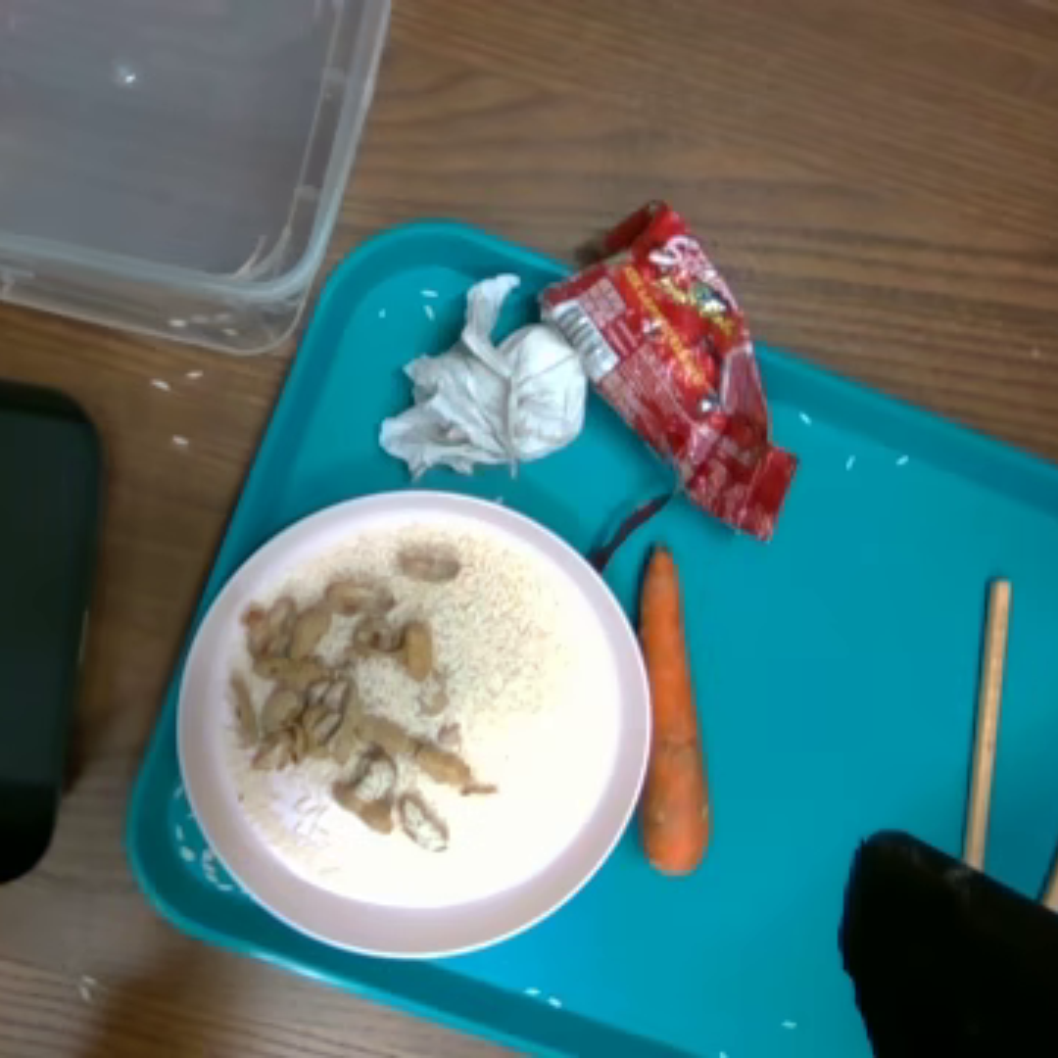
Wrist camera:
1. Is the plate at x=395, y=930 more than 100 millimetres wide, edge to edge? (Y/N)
Y
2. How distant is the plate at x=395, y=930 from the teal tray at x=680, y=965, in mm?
126 millimetres
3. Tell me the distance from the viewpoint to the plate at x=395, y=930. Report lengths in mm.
386 millimetres
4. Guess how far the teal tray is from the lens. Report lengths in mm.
407 millimetres
